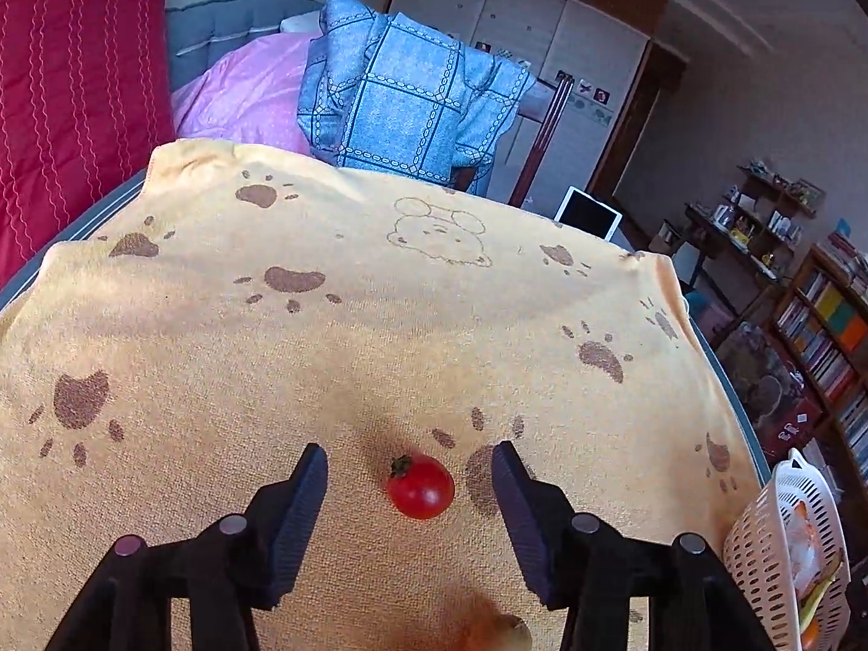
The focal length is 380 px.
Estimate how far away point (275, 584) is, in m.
0.06
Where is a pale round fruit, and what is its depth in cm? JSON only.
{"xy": [500, 643], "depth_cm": 11.4}
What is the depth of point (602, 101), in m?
2.61
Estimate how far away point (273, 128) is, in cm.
78.0
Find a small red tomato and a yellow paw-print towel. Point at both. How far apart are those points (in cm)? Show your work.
Small red tomato: pixel (421, 486), depth ≈ 15.6 cm
Yellow paw-print towel: pixel (290, 341), depth ≈ 20.7 cm
Gap across the image ≈ 9.6 cm
Depth gap = 20.7 − 15.6 = 5.1 cm
Straight-line distance = √(gap across the image² + depth gap²) = √(9.6² + 5.1²) = 10.9 cm
